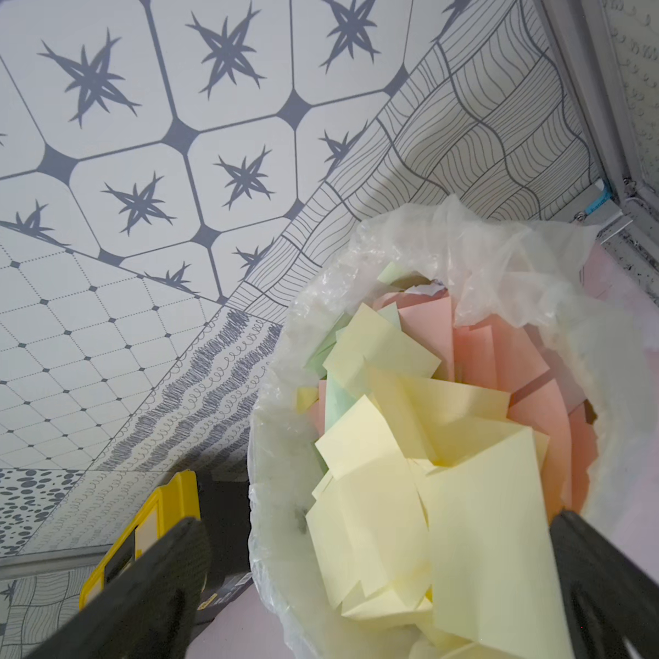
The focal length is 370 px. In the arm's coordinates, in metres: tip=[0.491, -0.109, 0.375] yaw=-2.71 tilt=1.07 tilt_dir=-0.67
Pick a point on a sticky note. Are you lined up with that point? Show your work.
Sticky note: at (372, 339)
Spot straight below the gripper: (490, 524)
Gap right in the picture ≈ -0.078 m
Gap up in the picture ≈ 0.100 m
Picture right, in the arm's axes = (cos(yaw), sin(yaw)) = (cos(-2.71), sin(-2.71)) = (-0.908, -0.418)
Picture up, in the arm's axes = (-sin(yaw), cos(yaw)) = (0.418, -0.908)
Move = gap right * picture right + gap up * picture up = -0.078 * (-0.908, -0.418) + 0.100 * (0.418, -0.908) = (0.113, -0.058) m
New position = tip + move = (0.491, -0.109) + (0.113, -0.058) = (0.604, -0.167) m
Length of the move = sqrt(0.113^2 + (-0.058)^2) = 0.127 m
Lined up (within 0.02 m)? 0.127 >= 0.02, so no
